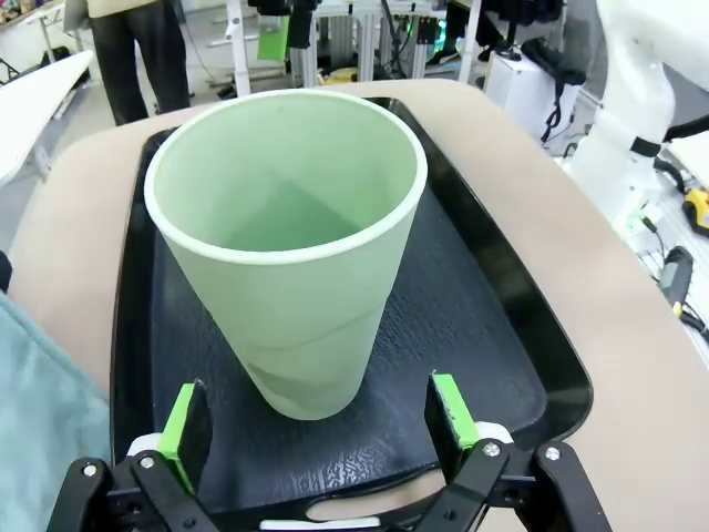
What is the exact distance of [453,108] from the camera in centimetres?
48.4

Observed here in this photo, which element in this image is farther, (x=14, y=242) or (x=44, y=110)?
(x=14, y=242)

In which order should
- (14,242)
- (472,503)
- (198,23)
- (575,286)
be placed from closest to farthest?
(472,503), (575,286), (14,242), (198,23)

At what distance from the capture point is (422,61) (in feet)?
5.833

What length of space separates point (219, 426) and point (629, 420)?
0.922ft

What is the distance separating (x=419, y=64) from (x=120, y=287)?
194.2cm

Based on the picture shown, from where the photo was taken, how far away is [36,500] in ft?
0.580

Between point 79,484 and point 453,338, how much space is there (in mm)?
238

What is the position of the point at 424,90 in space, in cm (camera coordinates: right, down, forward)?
(10.9, -25.7, 51.4)

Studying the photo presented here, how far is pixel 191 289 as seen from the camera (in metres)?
0.287

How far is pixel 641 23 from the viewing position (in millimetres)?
337

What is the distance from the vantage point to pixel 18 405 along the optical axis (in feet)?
0.705

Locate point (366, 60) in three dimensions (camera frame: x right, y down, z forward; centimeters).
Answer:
(9.4, -102.3, 173.5)

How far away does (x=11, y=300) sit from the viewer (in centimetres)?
27.3

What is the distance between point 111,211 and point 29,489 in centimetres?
26.8

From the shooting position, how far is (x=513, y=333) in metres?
0.269

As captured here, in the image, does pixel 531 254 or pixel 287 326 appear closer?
pixel 287 326
